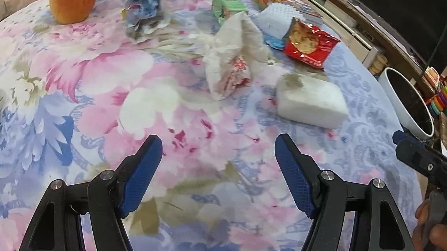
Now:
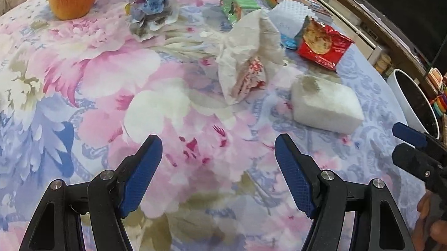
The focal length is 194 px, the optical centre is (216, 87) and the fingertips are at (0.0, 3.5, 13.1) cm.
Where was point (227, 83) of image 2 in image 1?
[212, 80]
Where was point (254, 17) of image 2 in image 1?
[236, 19]
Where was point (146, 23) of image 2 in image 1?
[141, 27]
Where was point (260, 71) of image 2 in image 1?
[245, 69]
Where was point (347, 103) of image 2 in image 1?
[331, 99]
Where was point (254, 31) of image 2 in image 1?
[236, 31]
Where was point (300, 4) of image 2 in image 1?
[288, 7]
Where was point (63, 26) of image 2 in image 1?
[64, 29]
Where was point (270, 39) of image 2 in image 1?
[252, 39]
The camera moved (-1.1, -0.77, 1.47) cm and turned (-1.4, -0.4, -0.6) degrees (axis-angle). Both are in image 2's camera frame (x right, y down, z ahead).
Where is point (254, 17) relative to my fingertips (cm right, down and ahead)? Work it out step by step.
Match in image 1: (236, 19)
Lens distortion: small
With the camera's turn undone = (236, 19) rotated by (1.4, 0.4, 0.6) degrees = (238, 14)
Disparity in x = 238 - 254 = -16 px
Pixels from centre = 238 - 216 = 22 px
Depth = (focal length * move right - pixels from centre * move ahead) / disparity = (194 * (-1.1) - 22 * 1.47) / (-16) = (-213.4 - 32.34) / (-16) = -245.74 / (-16) = 15.4 cm
Right of the camera: about 3.2 cm
Down from the camera: about -5.9 cm
From the fingertips = (right, down, depth) - fingertips = (3.2, -5.9, 15.4) - (0.0, 3.5, 13.1) = (3.2, -9.4, 2.3) cm
Would the fingertips close on that exact spot? no
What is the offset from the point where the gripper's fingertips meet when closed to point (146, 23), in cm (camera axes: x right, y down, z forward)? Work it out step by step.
Match in image 1: (141, 27)
Lens distortion: small
With the camera's turn undone = (141, 27) rotated by (1.4, 0.4, 0.6) degrees = (143, 21)
Disparity in x = 143 - 146 = -3 px, too small to triangulate
Depth: about 20.5 cm
Right of the camera: about -8.1 cm
Down from the camera: about -7.3 cm
From the fingertips = (right, down, depth) - fingertips = (-8.1, -7.3, 20.5) - (0.0, 3.5, 13.1) = (-8.1, -10.8, 7.4) cm
Would the fingertips close on that exact spot? no
